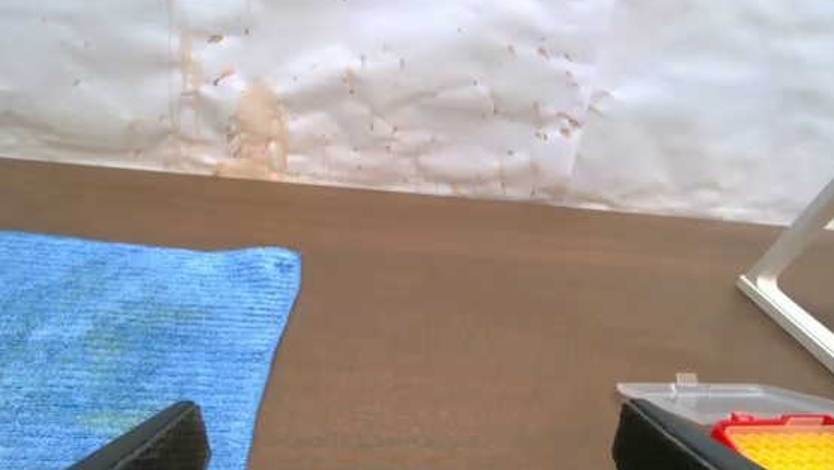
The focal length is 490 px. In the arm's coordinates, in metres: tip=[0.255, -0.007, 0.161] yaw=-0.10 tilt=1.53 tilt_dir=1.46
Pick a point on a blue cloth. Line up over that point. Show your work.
Blue cloth: at (86, 360)
Where the gripper would land: below the image
Gap right in the image ≈ -0.195 m
Gap up in the image ≈ 0.161 m
Image right, in the arm's axes = (cos(yaw), sin(yaw)) = (cos(-0.10), sin(-0.10)) = (0.995, -0.100)
Image up, in the arm's axes = (-sin(yaw), cos(yaw)) = (0.100, 0.995)
Move = gap right * image right + gap up * image up = -0.195 * (0.995, -0.100) + 0.161 * (0.100, 0.995) = (-0.178, 0.180) m
Target = tip + move = (0.255, -0.007) + (-0.178, 0.180) = (0.077, 0.173) m
Length of the move = sqrt((-0.178)^2 + 0.180^2) = 0.253 m
Lined up before moving (within 0.02 m)? 0.253 >= 0.02, so no
